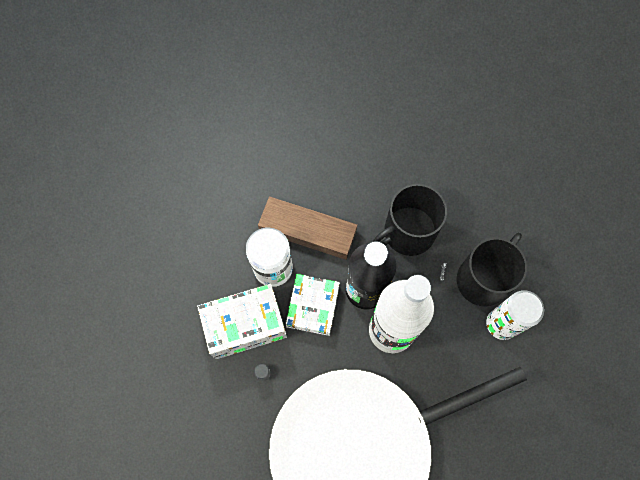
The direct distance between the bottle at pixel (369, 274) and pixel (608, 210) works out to 493 mm.
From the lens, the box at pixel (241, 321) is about 977 mm away.
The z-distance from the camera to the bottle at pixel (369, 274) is 886 mm.
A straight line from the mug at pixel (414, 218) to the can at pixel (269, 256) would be 286 mm long.
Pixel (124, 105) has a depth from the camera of 1168 mm.
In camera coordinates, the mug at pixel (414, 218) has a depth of 1093 mm.
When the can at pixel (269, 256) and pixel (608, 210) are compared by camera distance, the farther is pixel (608, 210).
